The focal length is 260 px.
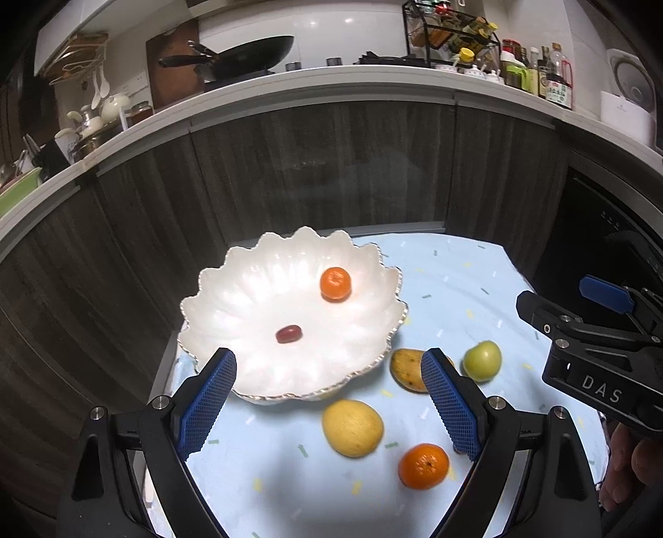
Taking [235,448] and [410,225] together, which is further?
[410,225]

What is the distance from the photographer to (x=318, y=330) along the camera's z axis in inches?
13.01

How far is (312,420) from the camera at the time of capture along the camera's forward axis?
24.3 centimetres

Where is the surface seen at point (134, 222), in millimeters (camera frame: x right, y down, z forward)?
(-549, -168, 554)

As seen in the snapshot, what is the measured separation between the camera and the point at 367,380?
27.4cm

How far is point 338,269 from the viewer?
357 mm

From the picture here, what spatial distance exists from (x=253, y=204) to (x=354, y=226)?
0.819 feet

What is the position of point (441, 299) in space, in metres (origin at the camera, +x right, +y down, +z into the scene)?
(0.168, 0.025, 0.352)

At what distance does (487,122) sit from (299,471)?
2.369ft

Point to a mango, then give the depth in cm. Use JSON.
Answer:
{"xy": [404, 368], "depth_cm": 25.3}

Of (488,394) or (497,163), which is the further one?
(497,163)

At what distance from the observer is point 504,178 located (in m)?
0.514

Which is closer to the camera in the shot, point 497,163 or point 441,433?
point 441,433

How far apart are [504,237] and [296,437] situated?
0.762 metres

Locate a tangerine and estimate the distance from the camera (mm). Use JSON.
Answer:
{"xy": [335, 284], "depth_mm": 348}

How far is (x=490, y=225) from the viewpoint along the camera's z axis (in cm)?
61.3

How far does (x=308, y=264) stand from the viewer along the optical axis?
40.3 centimetres

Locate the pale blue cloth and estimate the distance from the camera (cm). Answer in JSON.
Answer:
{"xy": [456, 282], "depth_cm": 37.1}

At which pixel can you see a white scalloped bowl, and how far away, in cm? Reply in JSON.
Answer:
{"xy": [232, 298], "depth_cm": 36.1}

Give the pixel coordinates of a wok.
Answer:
[248,54]

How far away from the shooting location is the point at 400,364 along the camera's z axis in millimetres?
258

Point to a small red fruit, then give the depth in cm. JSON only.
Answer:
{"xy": [289, 333], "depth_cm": 31.2}

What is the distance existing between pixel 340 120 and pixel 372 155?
0.348 feet
